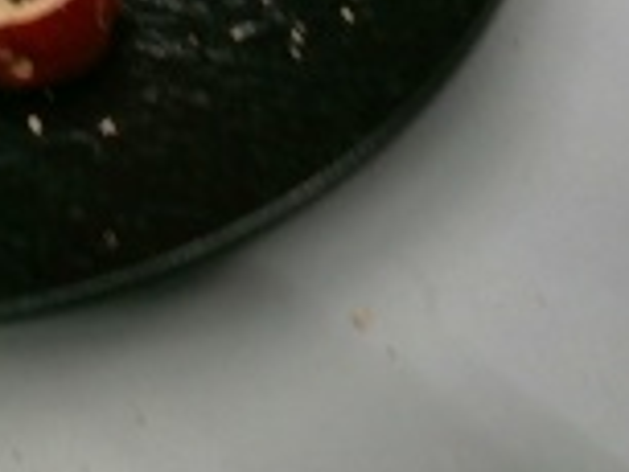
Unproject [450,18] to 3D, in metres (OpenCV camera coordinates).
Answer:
(0.023, -0.037, 0.153)

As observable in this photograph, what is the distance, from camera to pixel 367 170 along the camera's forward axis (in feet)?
0.542

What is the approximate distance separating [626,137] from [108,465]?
107 millimetres

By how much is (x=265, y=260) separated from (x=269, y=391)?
24 mm

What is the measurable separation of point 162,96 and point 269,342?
4.9 cm

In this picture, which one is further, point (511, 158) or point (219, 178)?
point (511, 158)

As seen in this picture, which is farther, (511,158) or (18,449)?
(511,158)

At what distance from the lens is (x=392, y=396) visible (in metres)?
0.144

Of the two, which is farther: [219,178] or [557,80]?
[557,80]

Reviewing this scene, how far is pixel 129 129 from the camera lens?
0.158m

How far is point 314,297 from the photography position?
15.3 centimetres

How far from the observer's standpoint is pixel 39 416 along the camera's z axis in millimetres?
146

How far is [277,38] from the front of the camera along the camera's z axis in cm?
16.5

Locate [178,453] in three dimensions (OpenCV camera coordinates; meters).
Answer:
(-0.022, 0.035, 0.142)

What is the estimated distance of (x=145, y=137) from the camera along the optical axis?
15.5 cm

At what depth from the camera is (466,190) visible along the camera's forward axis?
0.161 m

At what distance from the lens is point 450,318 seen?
0.150 m

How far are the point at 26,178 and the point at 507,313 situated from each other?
85mm

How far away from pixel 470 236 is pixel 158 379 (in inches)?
2.32

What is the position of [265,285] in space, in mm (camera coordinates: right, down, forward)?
(-9, 8, 155)
